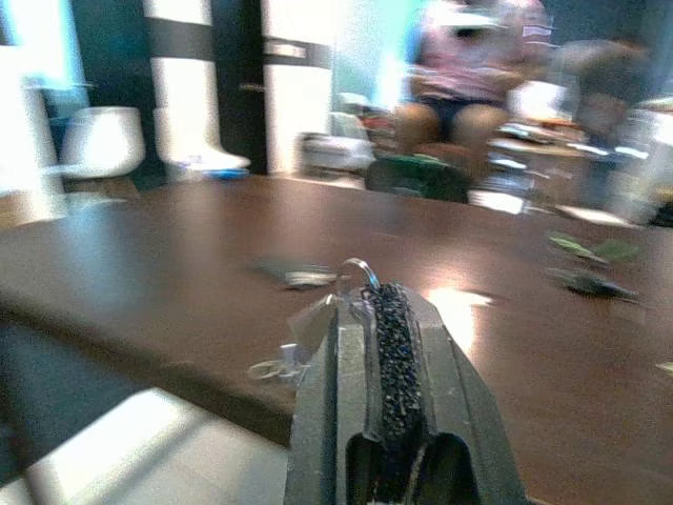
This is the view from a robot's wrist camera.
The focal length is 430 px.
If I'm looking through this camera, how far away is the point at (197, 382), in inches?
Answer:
15 inches.
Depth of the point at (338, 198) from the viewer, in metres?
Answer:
0.95 metres.
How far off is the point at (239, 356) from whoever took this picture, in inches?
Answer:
16 inches.
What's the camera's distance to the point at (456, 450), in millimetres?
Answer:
67 millimetres.
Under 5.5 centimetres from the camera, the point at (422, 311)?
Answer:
Nope.
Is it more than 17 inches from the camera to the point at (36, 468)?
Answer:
Yep.
